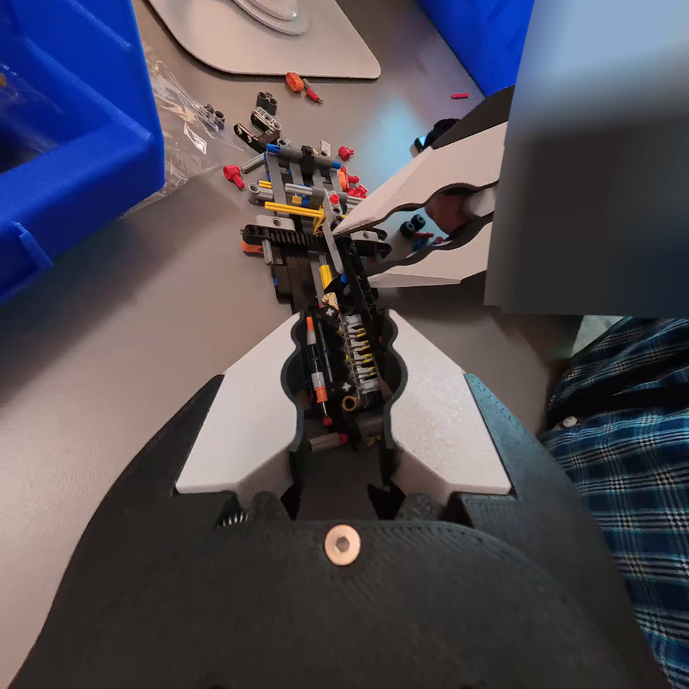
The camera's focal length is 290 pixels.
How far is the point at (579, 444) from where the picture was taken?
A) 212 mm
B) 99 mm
A)
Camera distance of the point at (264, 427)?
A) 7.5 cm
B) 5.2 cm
A)
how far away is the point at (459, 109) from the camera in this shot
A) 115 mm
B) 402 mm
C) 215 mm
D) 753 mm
B)
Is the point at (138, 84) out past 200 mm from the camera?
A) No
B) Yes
A)
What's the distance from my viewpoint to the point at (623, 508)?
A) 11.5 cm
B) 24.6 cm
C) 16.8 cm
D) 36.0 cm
C)
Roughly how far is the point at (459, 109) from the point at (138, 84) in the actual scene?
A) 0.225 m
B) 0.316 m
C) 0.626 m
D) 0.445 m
D)
